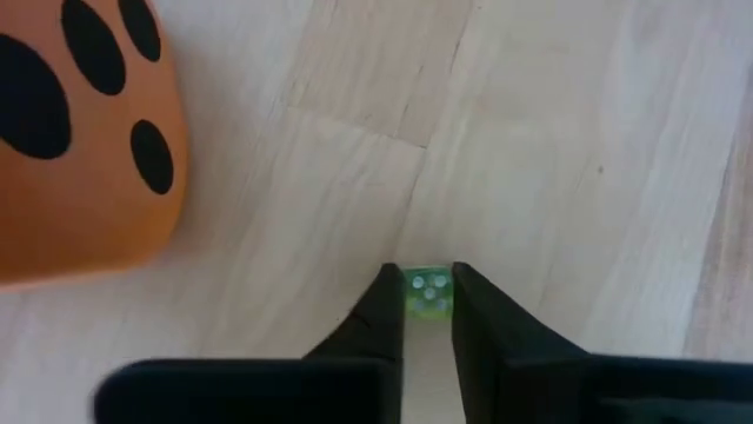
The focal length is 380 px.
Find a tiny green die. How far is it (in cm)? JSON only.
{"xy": [427, 278], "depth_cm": 9.8}
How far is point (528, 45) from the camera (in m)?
0.103
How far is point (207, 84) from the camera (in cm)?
9.6
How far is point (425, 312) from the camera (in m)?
0.098
